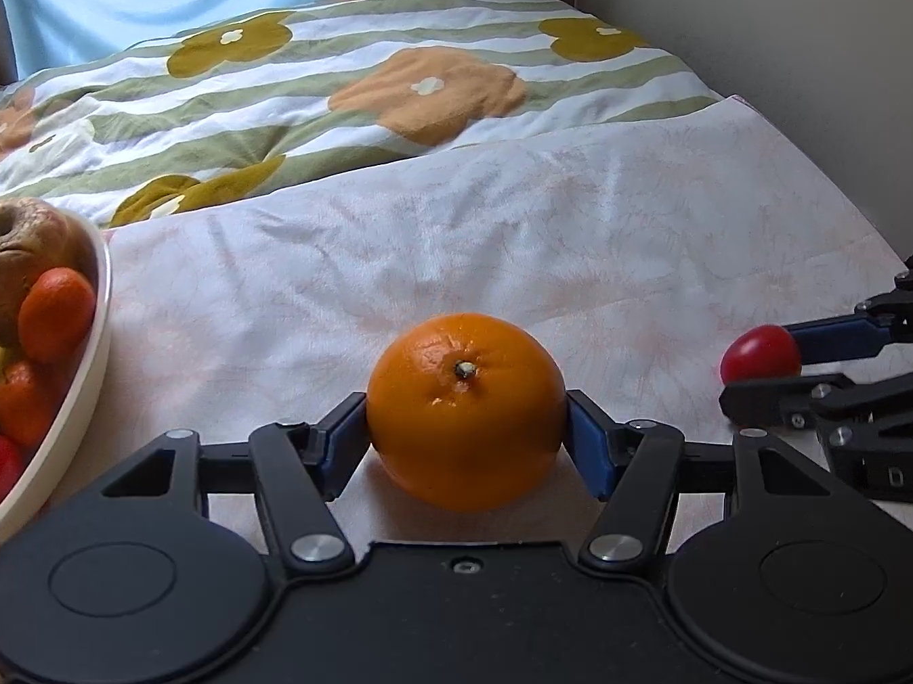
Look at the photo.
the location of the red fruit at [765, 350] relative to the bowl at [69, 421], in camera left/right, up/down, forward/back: 253 mm right, 22 mm up and 39 mm forward
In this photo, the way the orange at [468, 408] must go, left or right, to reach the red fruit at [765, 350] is right.
